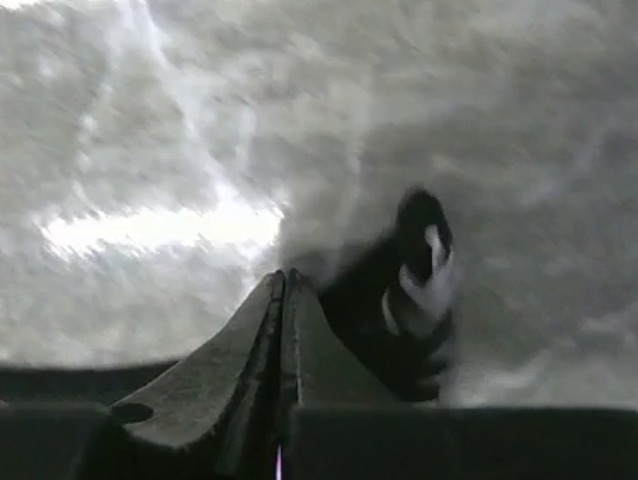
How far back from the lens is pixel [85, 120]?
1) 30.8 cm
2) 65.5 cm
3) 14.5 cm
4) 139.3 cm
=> 3
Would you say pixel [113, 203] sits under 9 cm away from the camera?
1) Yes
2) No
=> 2
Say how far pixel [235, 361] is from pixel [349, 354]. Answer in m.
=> 0.017 m.
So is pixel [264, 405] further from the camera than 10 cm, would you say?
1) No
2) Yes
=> 1
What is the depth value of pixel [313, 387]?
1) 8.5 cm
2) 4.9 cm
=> 1
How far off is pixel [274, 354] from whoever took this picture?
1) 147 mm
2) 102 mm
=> 2
